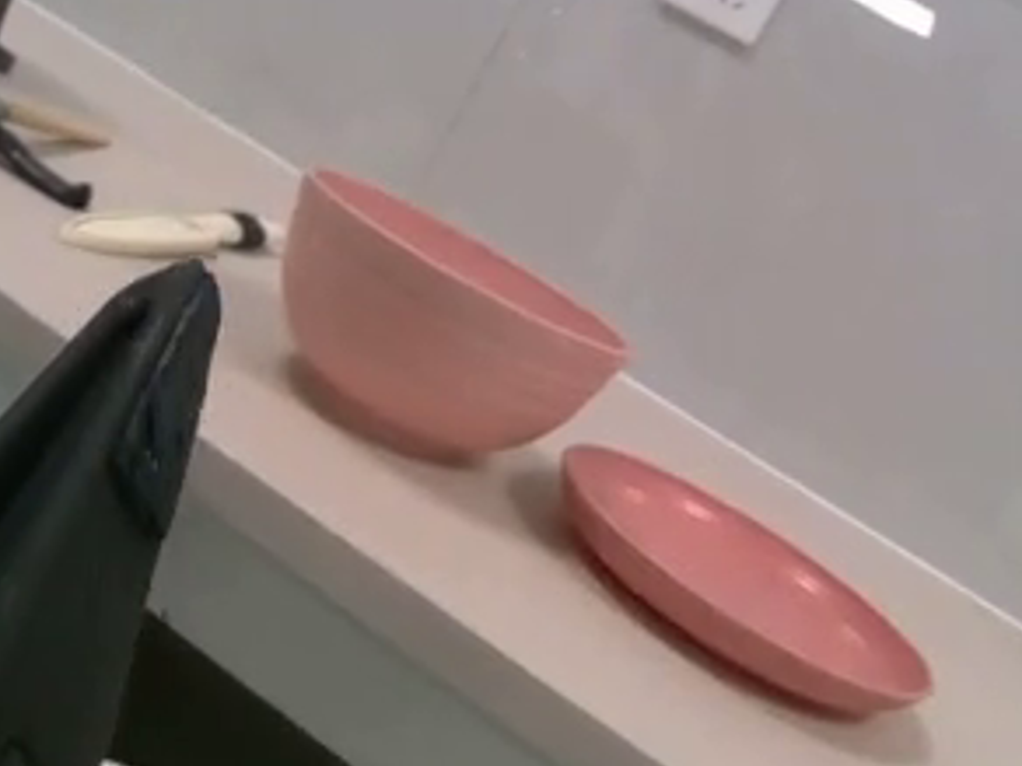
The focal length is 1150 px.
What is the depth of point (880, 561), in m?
0.76
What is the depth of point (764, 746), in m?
0.33
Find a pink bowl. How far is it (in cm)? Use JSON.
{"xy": [460, 358], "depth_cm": 38.1}
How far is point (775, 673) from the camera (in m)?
0.37
